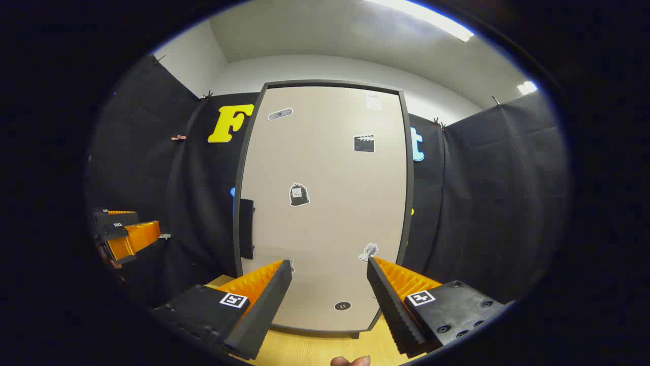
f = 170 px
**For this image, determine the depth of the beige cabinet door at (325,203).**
Roughly 29.1 cm

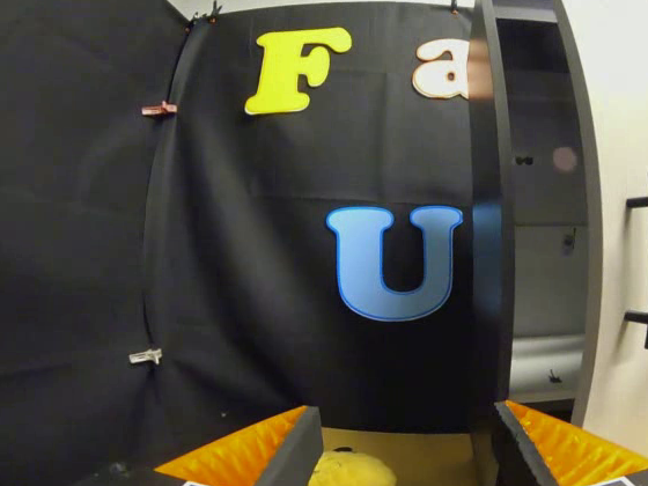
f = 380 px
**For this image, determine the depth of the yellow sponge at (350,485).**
Roughly 50.6 cm

